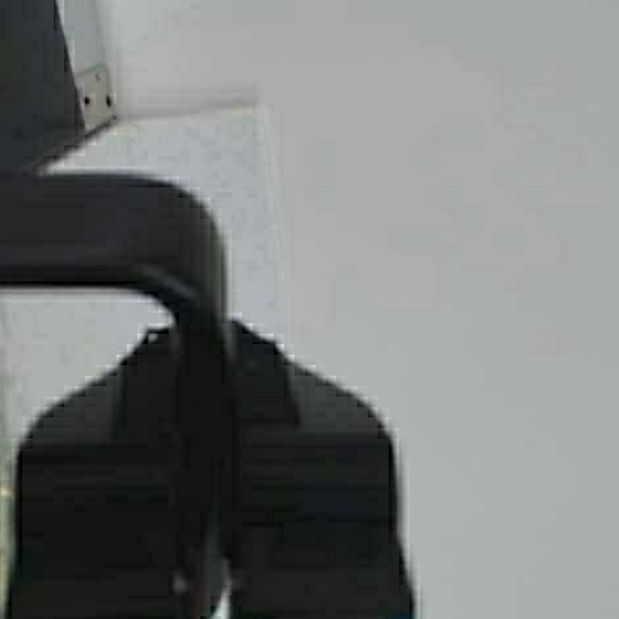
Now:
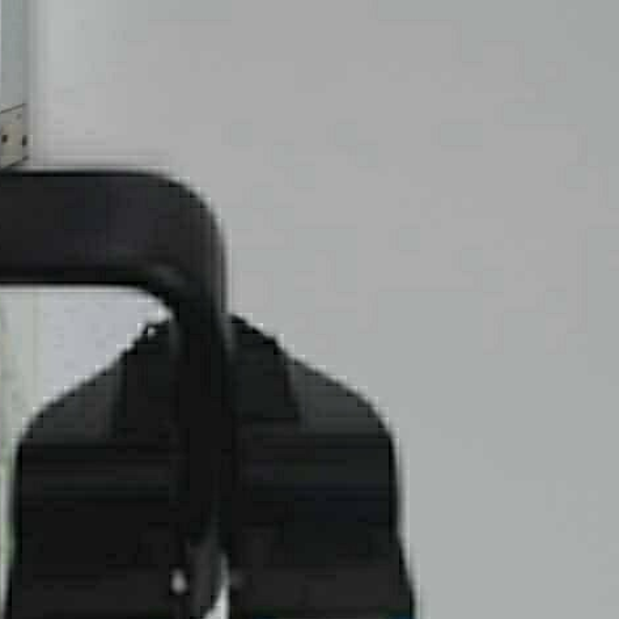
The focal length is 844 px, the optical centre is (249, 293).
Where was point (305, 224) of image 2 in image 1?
[401, 119]
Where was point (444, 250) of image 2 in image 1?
[561, 116]
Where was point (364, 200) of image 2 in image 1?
[460, 79]
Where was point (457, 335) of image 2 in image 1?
[593, 209]
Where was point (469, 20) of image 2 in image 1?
out of view
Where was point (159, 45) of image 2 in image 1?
out of view
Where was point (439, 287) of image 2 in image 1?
[562, 159]
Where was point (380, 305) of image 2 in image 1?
[499, 192]
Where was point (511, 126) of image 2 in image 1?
out of view
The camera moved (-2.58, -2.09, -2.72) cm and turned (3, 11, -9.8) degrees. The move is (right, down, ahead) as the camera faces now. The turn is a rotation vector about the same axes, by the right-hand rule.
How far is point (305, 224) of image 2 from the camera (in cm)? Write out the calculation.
Match in image 1: (401, 119)
Lens distortion: small
With the camera's turn undone = (401, 119) rotated by (-3, -11, 9.8) degrees = (260, 181)
Shift in x = 260 − 305 = -45 px
Pixels from centre = 260 − 249 = 11 px
Depth = (focal length × move right − pixels from centre × move ahead) / shift = (844 × (-2.58) − 11 × (-2.72)) / (-45) = (-2177.52 − (-29.92)) / (-45) = -2147.6 / (-45) = 47.7 cm
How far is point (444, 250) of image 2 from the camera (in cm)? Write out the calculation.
Match in image 1: (561, 116)
Lens distortion: small
With the camera's turn undone = (561, 116) rotated by (-3, -11, 9.8) degrees = (406, 208)
Shift in y = 208 − 250 = -42 px
Pixels from centre = 208 − 293 = -85 px
Depth = (focal length × move down − pixels from centre × move ahead) / shift = (844 × (-2.09) − (-85) × (-2.72)) / (-42) = (-1763.96 − 231.2) / (-42) = -1995.16 / (-42) = 47.5 cm
